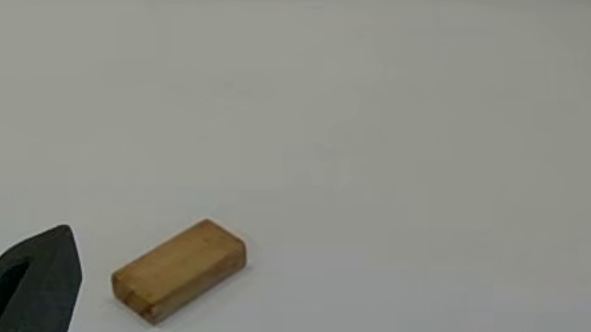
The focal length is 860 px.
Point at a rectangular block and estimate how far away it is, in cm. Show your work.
Position in the image: (179, 271)
Edge pixels: (125, 305), (235, 234)
Apparent span = sqrt((235 - 125)^2 + (305 - 234)^2) = 131 px
Actual span ≈ 6.3 cm
Distance from the camera = focal length * actual span / apparent span = 860 * 6.3 / 131 = 41.4 cm
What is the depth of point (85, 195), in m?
0.463
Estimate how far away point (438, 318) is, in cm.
39.1
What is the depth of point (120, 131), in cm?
51.5
